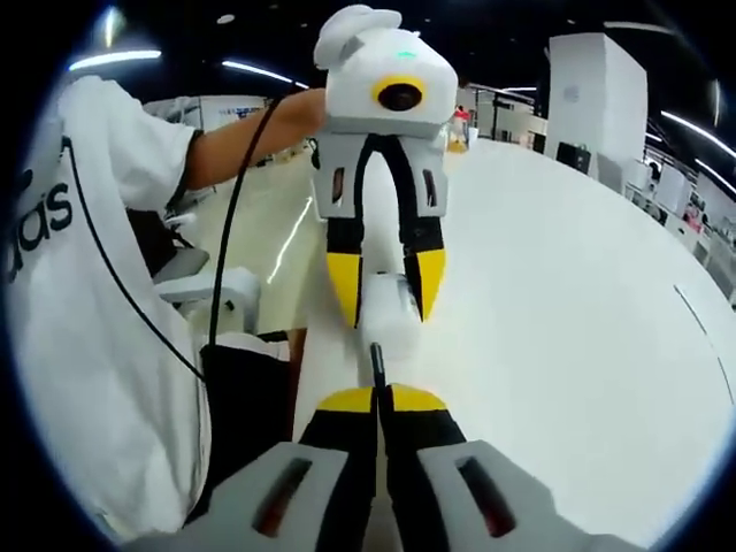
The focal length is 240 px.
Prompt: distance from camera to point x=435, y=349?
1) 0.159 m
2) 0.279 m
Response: 1

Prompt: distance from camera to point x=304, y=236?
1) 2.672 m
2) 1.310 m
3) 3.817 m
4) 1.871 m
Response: 4

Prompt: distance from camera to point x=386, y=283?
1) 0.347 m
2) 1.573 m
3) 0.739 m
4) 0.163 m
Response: 4

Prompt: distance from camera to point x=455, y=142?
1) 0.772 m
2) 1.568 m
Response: 1

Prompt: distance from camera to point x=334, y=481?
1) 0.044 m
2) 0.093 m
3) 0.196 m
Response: 1

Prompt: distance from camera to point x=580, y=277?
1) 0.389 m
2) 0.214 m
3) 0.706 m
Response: 2

